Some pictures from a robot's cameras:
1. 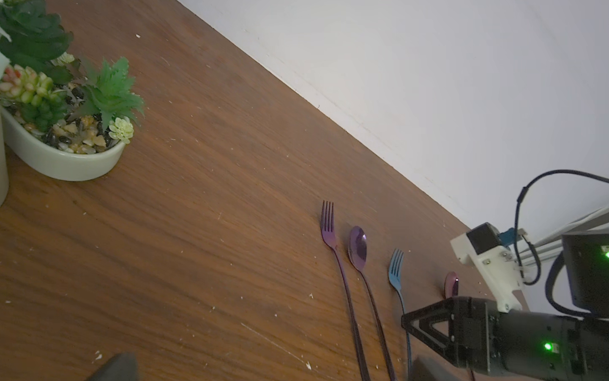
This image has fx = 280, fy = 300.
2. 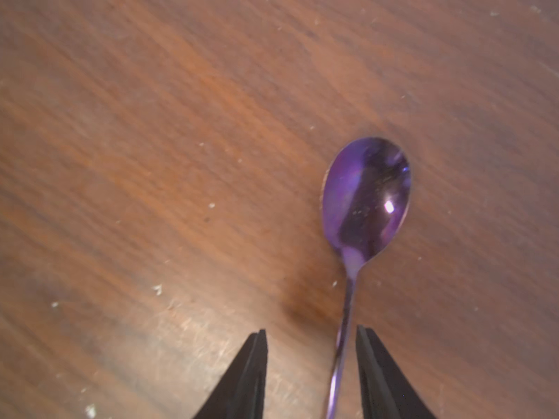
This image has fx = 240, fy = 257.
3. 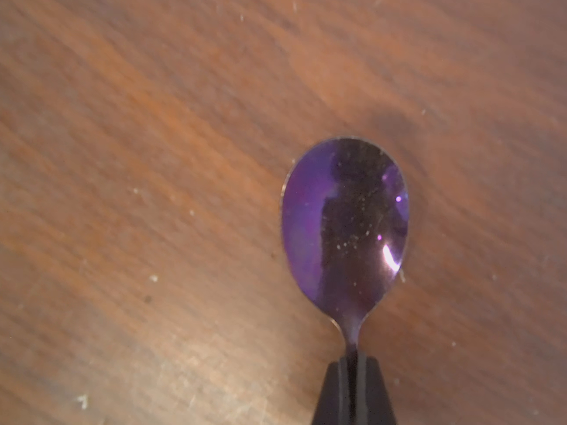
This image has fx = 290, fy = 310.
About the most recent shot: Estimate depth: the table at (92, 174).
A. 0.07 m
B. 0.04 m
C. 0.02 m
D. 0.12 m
D.
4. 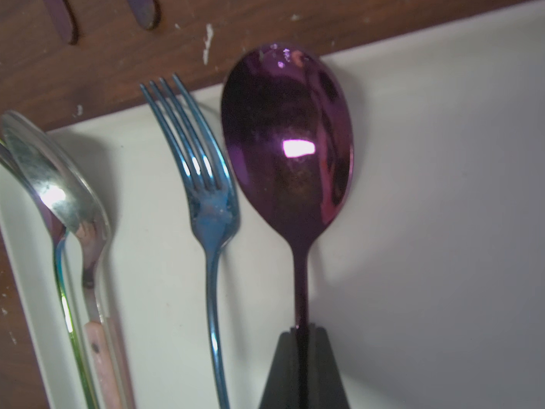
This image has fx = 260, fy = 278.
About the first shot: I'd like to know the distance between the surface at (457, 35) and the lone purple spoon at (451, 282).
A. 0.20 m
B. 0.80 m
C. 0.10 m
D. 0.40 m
D.
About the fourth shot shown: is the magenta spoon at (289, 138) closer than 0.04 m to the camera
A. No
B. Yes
A.
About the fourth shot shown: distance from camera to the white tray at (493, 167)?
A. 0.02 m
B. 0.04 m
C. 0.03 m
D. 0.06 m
D.
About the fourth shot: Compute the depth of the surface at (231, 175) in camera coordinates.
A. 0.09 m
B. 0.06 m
A.
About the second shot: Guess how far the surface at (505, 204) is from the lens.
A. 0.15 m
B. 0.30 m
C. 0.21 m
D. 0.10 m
D.
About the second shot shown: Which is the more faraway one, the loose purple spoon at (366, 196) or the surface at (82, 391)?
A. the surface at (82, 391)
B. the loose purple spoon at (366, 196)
A.
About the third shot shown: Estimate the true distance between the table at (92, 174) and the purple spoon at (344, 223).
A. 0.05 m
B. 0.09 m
B.
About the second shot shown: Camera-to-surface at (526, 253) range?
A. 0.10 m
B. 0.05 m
A.
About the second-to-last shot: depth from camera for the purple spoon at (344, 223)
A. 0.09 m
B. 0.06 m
A.
